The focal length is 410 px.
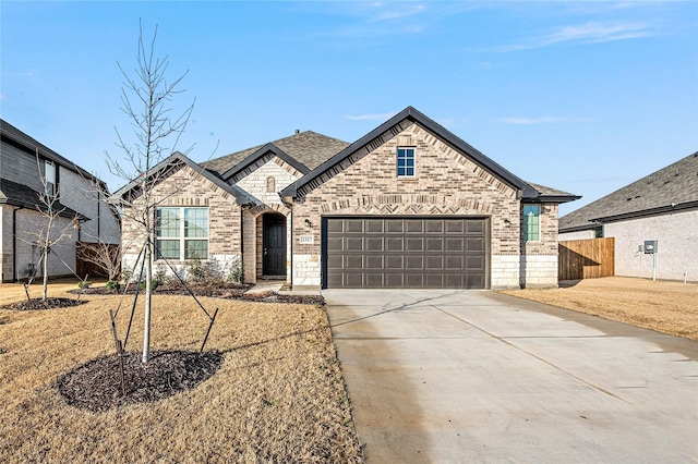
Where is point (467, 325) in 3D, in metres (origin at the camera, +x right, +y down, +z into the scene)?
(2.40, 1.89, 8.30)

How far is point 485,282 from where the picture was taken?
14148mm

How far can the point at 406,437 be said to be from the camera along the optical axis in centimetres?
364

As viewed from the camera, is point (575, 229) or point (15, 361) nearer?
point (15, 361)

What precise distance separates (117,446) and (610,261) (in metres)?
23.8

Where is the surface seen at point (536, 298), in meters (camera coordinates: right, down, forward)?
(5.51, 1.98, 12.05)

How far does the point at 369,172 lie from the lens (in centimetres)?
1396

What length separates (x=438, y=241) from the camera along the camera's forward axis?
1415 centimetres

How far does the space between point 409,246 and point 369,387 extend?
9536 millimetres

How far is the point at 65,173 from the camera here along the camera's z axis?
890 inches

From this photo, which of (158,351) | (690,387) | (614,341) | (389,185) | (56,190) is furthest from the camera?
(56,190)

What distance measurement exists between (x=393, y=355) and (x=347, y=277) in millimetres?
7925

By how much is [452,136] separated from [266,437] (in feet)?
39.8

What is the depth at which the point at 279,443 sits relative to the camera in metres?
3.39

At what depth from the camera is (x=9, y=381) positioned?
484 centimetres

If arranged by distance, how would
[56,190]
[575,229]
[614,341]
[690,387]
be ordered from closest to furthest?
[690,387] < [614,341] < [56,190] < [575,229]

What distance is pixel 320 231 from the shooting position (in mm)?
13883

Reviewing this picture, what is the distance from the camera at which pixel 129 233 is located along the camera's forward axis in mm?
14703

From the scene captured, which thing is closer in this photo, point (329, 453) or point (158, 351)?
point (329, 453)

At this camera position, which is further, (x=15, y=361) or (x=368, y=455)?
(x=15, y=361)

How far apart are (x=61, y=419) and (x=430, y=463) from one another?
3400 mm

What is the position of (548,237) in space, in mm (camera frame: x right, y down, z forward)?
(7144, 215, 14680)

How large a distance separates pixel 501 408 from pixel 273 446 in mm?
2376
